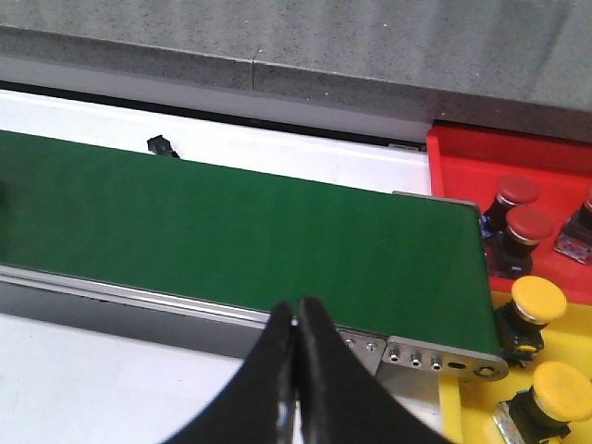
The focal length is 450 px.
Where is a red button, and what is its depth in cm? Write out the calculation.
Position in the image: (516, 189)
Opposite edges: (498, 189), (537, 189)
Apparent size = 537 - 498 = 39 px
Real size: about 3.5 cm
Distance from the camera = focal length * real size / apparent size = 450 * 3.5 / 39 = 40.4 cm
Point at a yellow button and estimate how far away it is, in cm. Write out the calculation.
Position in the image: (561, 388)
Opposite edges: (562, 363), (562, 421)
Apparent size = 421 - 363 = 58 px
Real size: about 3.6 cm
Distance from the camera = focal length * real size / apparent size = 450 * 3.6 / 58 = 27.9 cm
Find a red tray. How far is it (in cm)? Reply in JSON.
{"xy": [469, 157], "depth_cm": 57.1}
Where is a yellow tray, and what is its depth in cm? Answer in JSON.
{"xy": [467, 401], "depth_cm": 35.0}
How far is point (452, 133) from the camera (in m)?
0.553
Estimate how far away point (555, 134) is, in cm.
52.5
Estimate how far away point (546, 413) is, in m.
0.282
